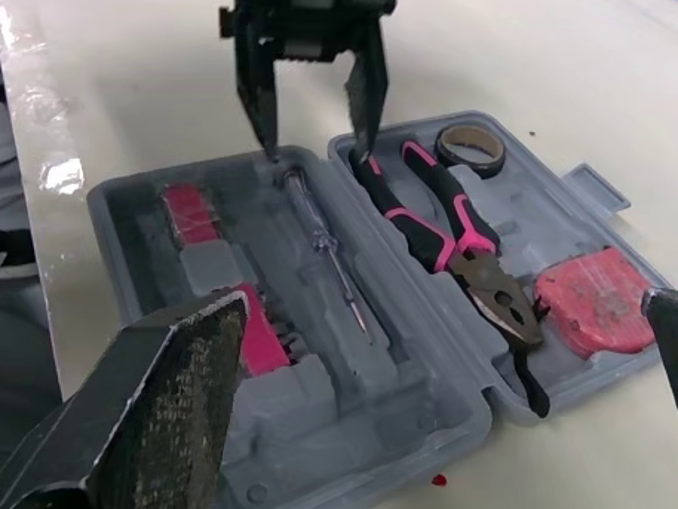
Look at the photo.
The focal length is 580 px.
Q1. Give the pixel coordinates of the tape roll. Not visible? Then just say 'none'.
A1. (472,147)

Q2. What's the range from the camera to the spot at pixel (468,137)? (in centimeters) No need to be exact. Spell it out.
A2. thirty-six centimetres

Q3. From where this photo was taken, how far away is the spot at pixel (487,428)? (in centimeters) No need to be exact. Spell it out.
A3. twenty-two centimetres

